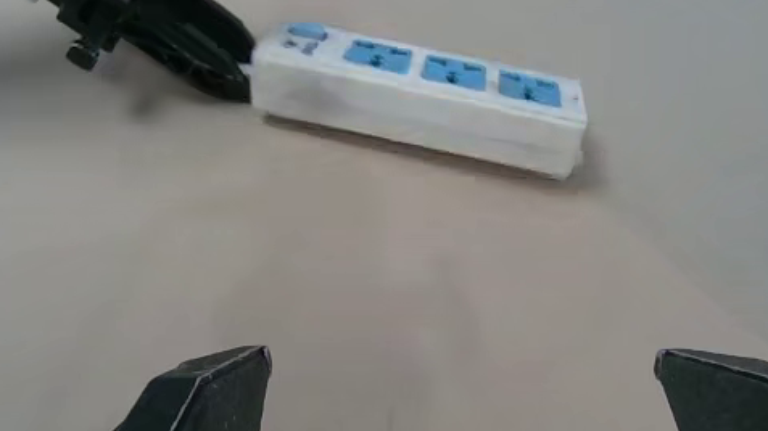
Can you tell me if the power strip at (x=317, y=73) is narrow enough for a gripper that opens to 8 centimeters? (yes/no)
yes
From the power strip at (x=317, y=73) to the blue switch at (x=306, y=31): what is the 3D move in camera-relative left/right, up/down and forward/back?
left 0.9 centimeters, up 3.0 centimeters, forward 1.7 centimeters
